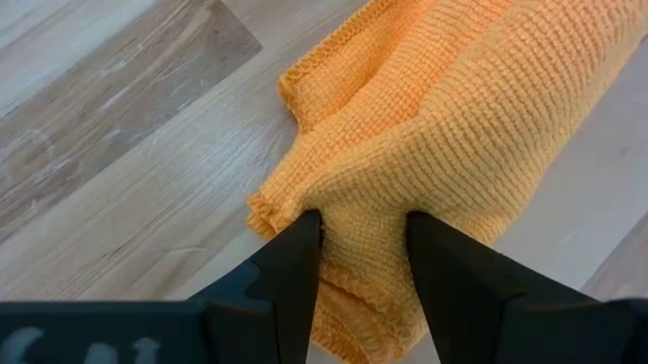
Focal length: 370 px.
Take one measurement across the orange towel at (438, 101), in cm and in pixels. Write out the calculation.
True size ~ 7.5 cm
Edge pixels: (343, 26), (538, 180)
Apparent size = sqrt((538 - 343)**2 + (180 - 26)**2) = 248 px
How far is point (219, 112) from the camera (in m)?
0.11
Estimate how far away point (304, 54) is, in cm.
11.6
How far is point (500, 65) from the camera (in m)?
0.09
